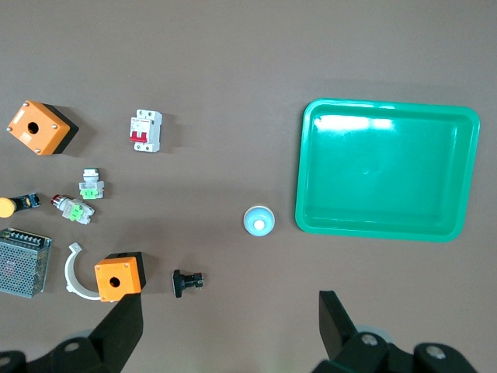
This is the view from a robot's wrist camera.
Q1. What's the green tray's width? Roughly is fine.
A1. 329 millimetres

